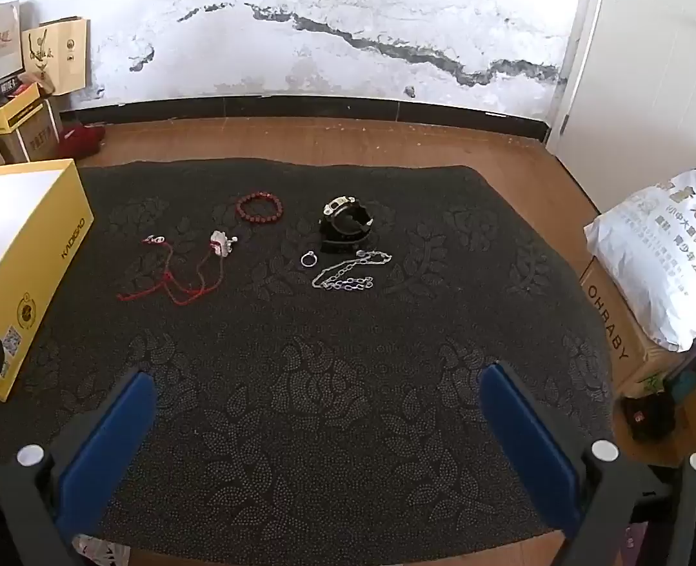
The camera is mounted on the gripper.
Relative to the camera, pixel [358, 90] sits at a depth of 162.0 centimetres.
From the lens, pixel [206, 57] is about 142.6 centimetres away.
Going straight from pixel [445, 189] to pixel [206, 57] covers 137.6 centimetres.
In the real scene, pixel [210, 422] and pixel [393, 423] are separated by 16.9 centimetres, point to point.
